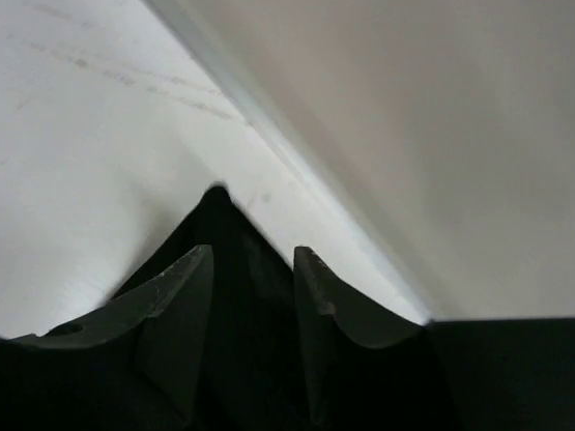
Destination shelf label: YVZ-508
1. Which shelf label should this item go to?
It should go to the shelf labelled YVZ-508.
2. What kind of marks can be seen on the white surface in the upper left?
Faint, blurry greyish streaks
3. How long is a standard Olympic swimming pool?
50 metres
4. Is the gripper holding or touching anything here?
There is a dark, pointed shape between the fingers, but it's too dark to tell whether they are touching it.
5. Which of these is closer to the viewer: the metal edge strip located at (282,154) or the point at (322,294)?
point at (322,294)
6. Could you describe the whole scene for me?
Black gripper fingers reach up from the bottom of a blurry view, with a dark, pointed shape between them. Behind them is a white surface with faint marks, and a pale diagonal strip separates it from a plain beige-grey area on the right.
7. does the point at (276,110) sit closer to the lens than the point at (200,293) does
Nope.
